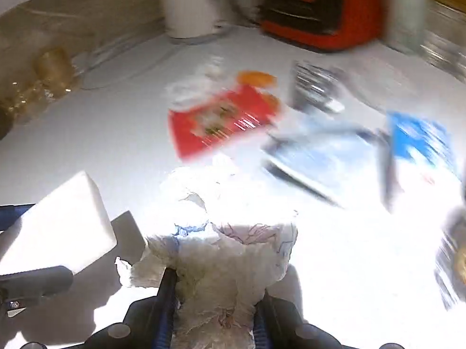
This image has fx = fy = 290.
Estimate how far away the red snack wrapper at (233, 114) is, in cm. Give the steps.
Actual size: about 13.0 cm
Endpoints: (173, 137), (274, 100)
Apparent size = sqrt((274 - 173)^2 + (137 - 100)^2) = 108 px
Distance from the camera = focal length * actual size / apparent size = 290 * 13.0 / 108 = 34.9 cm
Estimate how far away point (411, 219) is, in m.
0.226
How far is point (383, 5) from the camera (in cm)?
37.4
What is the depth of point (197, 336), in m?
0.113
